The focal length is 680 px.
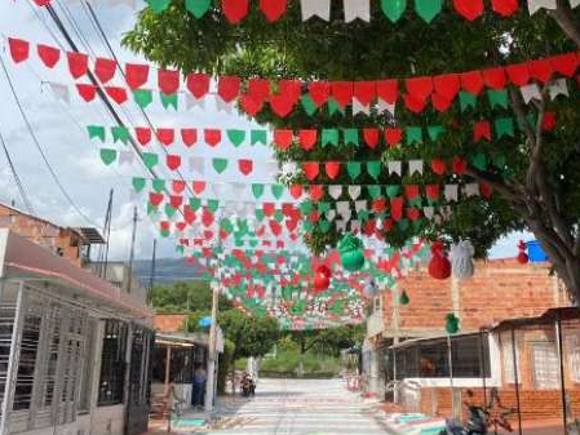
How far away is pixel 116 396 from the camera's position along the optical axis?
53.8 feet

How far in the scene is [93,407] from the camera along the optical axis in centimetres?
1405

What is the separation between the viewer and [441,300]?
29.3m

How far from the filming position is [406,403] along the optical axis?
1068 inches

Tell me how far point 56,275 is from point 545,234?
604 cm

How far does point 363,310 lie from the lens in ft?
136

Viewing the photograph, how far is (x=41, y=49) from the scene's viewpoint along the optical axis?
6130mm

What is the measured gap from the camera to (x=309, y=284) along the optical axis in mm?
23707

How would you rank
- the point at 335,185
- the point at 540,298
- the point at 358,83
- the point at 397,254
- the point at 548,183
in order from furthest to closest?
the point at 540,298, the point at 397,254, the point at 335,185, the point at 548,183, the point at 358,83

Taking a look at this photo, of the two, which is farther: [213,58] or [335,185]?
[335,185]

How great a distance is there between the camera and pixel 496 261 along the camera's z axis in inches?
1108

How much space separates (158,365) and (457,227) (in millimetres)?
22391

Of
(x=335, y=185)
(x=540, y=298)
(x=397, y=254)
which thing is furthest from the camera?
(x=540, y=298)

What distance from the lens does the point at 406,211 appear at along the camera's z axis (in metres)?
11.5

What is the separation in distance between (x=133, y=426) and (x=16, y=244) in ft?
32.5

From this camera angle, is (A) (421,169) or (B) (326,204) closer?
(A) (421,169)

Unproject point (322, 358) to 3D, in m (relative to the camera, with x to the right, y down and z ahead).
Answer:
(3.79, 16.21, 78.12)

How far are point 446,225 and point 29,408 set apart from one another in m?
6.79

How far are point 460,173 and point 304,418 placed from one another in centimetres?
1702

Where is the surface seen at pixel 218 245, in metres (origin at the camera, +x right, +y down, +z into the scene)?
(-1.85, 0.75, 18.11)

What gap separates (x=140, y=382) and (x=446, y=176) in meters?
12.0

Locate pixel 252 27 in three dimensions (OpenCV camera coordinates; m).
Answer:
(-0.37, -1.90, 6.79)

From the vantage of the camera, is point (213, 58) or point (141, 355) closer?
point (213, 58)
